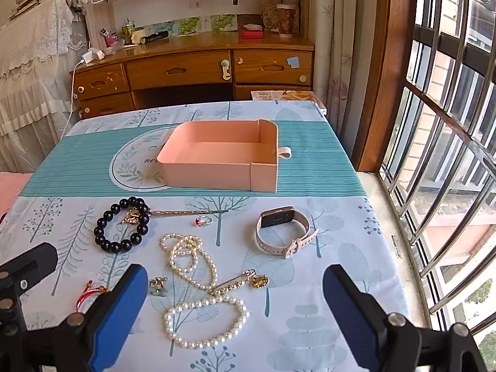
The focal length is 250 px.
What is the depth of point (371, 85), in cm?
72.9
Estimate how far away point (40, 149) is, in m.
1.207
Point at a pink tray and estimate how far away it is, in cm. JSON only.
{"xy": [224, 154], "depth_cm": 43.6}
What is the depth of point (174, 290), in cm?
26.2
